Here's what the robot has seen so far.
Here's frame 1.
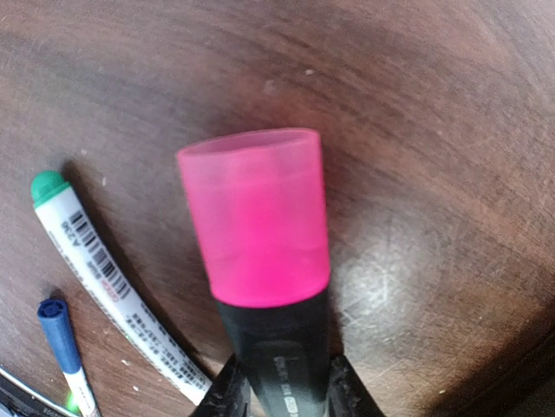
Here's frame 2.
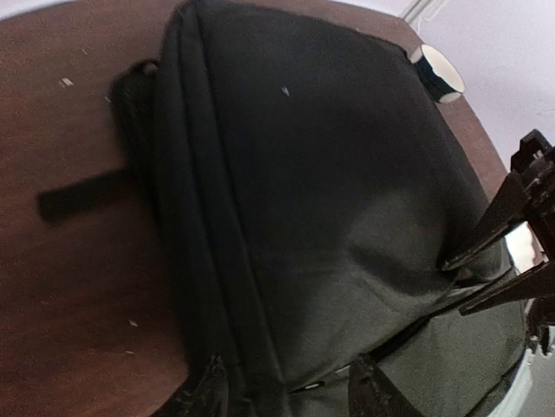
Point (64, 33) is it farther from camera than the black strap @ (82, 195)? Yes
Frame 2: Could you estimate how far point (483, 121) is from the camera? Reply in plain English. 58.6 centimeters.
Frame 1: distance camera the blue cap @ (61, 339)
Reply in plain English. That's 8.2 centimeters.
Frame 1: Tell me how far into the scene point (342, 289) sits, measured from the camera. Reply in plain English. I'd say 7.8 centimeters.
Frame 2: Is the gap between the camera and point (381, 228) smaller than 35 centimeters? Yes
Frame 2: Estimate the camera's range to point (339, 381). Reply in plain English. Point (339, 381) sits about 13.3 centimeters away.
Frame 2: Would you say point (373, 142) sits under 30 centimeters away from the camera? Yes
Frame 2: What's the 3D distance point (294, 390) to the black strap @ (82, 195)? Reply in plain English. About 20.5 centimeters, straight-line.
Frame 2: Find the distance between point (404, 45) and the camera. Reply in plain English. Somewhere near 51.7 centimeters.
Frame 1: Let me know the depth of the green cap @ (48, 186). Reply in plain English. I'd estimate 5.7 centimeters.
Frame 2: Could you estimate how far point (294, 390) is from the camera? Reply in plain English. Looks like 12.1 centimeters.
